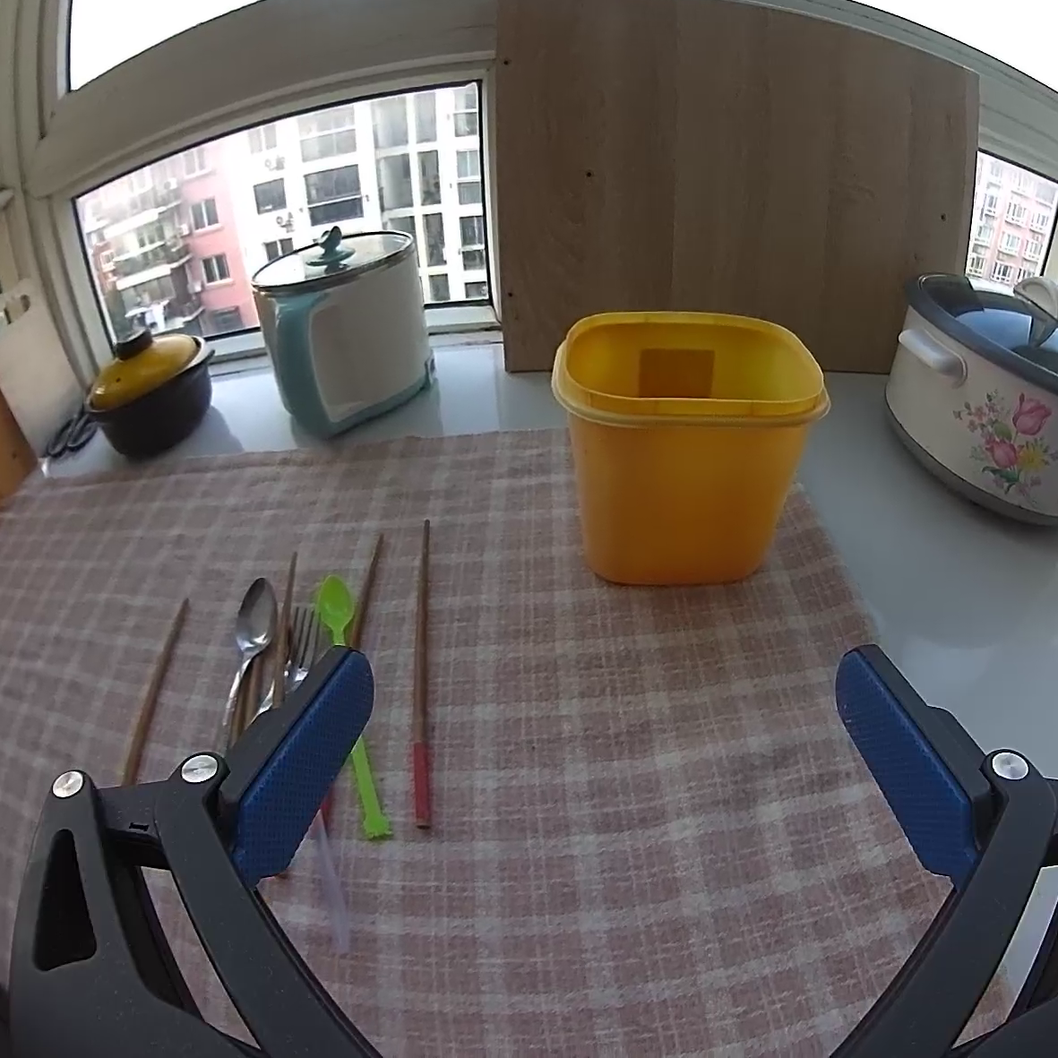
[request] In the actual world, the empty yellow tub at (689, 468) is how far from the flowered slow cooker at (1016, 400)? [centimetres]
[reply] Estimated: 28.2 centimetres.
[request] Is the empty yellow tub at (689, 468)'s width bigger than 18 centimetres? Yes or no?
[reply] no
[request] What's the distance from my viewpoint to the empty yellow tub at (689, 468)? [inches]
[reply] Roughly 10.9 inches.
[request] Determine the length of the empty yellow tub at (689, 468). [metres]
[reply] That's around 0.174 metres.
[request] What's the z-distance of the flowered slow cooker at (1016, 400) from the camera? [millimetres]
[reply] Estimated at 331 millimetres.
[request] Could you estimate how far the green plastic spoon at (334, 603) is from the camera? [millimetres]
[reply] 317 millimetres, roughly.
